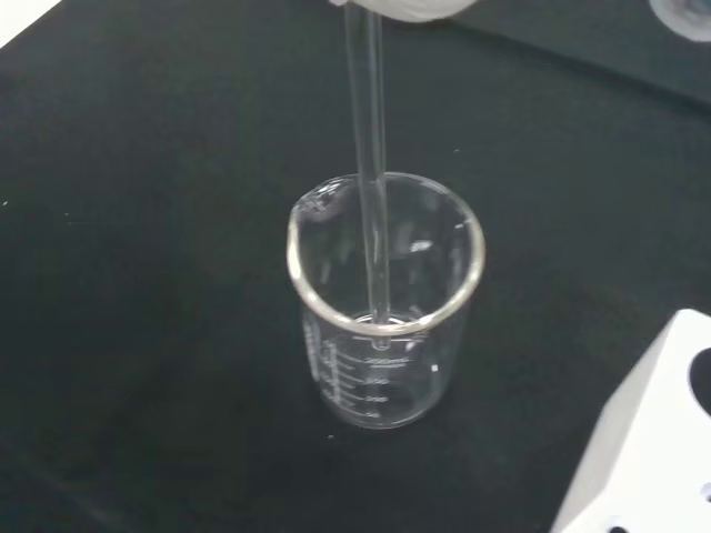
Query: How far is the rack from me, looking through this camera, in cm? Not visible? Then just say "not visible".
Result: Roughly 21cm.
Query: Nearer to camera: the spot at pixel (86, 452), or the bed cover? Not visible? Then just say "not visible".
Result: not visible
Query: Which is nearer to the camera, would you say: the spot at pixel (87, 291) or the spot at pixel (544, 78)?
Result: The spot at pixel (87, 291) is closer.
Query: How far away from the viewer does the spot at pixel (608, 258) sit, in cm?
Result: 35cm.
